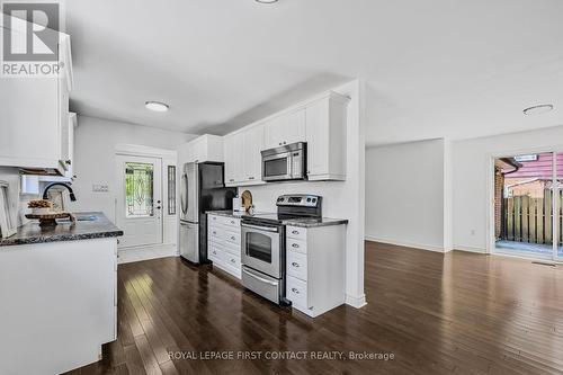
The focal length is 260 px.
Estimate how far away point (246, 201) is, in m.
4.55
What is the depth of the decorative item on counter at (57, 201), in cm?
318.8
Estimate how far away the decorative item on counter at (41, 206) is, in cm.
222.9
